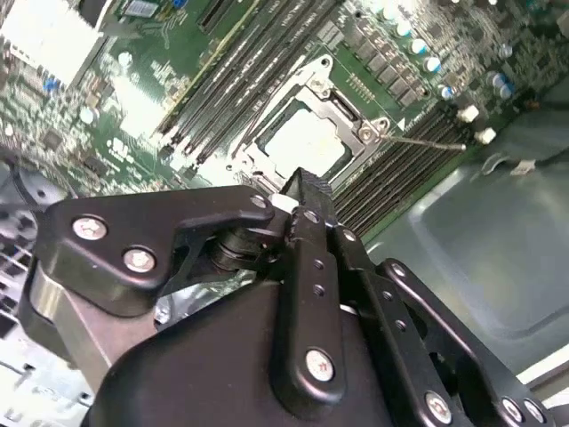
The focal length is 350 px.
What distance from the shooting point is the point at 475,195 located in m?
0.231

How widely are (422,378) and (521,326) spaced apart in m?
0.111

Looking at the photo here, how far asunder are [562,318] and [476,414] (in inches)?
3.47

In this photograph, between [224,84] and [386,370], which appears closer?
[386,370]

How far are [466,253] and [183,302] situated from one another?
0.239 m

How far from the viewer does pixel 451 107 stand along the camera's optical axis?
0.722 feet

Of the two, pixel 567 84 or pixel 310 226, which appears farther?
pixel 567 84

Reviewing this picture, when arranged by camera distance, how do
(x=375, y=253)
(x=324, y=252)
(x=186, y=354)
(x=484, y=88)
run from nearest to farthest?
(x=186, y=354), (x=324, y=252), (x=484, y=88), (x=375, y=253)

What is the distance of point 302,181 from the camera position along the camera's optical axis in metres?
0.158

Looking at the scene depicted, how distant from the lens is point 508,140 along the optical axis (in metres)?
0.232

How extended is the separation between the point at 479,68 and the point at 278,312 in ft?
0.735

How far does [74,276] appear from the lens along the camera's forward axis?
0.221ft

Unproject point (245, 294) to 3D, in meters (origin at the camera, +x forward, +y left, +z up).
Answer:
(0.084, 0.009, -0.020)

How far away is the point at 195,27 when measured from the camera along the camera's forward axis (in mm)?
213

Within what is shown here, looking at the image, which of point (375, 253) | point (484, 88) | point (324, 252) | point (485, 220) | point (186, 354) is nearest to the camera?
point (186, 354)

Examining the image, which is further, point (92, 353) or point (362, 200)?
point (362, 200)

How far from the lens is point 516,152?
0.725 ft

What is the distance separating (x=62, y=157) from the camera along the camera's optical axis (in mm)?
247

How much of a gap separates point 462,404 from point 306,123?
7.10 inches

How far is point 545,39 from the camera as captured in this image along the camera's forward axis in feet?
0.714

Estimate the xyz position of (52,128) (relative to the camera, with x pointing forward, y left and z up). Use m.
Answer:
(0.239, 0.158, 0.056)

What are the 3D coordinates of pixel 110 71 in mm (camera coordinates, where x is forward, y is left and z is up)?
(223, 110, 89)

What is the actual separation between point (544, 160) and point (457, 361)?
0.518ft
